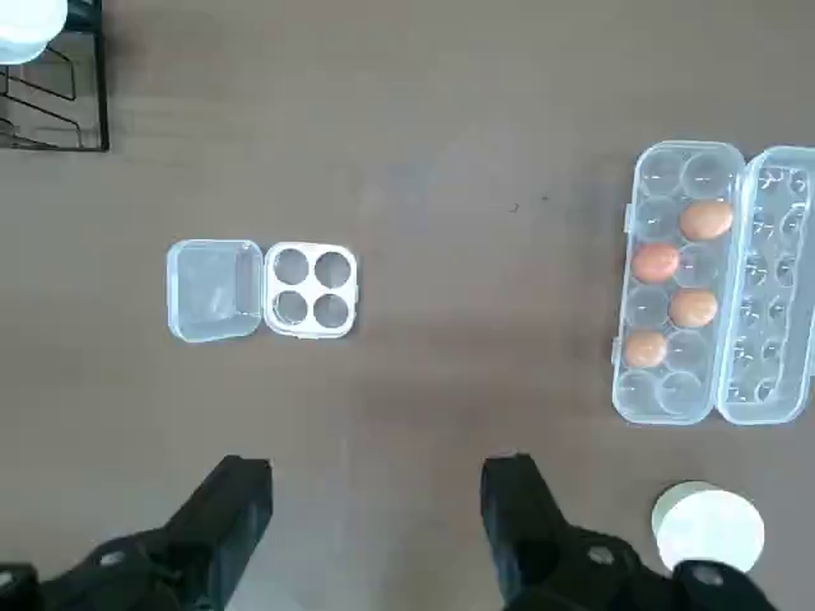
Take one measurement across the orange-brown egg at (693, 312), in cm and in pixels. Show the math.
Physical size ≈ 4.1 cm
Edge pixels: (693, 289), (693, 327)
Apparent size = 327 − 289 = 38 px
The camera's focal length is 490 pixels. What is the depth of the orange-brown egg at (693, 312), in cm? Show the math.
Distance from the camera = focal length × physical size / apparent size = 490 × 4.1 / 38 = 52.9 cm
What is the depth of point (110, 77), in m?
0.548
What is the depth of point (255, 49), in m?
0.537
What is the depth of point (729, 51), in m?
0.516
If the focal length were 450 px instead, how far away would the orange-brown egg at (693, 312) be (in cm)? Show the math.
Distance from the camera = focal length × physical size / apparent size = 450 × 4.1 / 38 = 48.6 cm
